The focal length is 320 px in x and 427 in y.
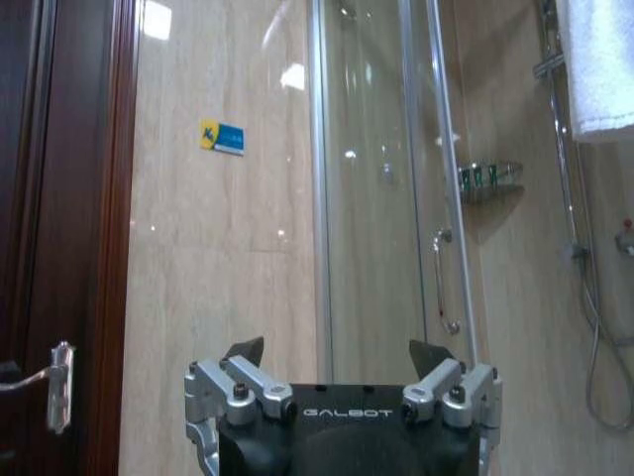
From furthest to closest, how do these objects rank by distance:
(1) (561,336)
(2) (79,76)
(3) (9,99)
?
(1) (561,336) > (2) (79,76) > (3) (9,99)

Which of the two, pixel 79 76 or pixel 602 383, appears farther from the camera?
pixel 602 383

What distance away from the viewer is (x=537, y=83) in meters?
1.29

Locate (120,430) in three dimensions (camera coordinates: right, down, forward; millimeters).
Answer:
(-442, 309, 696)

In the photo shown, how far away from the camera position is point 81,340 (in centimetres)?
76.3

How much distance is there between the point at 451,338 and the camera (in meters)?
0.64

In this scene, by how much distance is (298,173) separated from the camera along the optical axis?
1034 mm

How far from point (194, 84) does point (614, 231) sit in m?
1.37

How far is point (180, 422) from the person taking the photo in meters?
0.77

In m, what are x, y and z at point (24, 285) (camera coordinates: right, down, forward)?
(-0.680, 0.074, 0.727)

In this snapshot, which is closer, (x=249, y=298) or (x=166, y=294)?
(x=166, y=294)

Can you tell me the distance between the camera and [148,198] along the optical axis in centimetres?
80.0

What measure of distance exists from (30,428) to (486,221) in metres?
1.61

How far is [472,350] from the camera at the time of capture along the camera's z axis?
2.030ft

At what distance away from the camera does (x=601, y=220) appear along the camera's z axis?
1.10 metres

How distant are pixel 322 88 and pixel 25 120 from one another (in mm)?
804

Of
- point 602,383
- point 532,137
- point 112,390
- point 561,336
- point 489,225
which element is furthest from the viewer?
point 489,225

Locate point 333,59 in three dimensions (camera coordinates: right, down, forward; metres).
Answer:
(0.037, -0.477, 1.121)

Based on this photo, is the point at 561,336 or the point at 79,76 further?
the point at 561,336

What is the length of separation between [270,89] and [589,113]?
80.8cm

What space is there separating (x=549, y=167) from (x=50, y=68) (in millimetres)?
1628

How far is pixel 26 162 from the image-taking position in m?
0.76

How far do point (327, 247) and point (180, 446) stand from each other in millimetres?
558
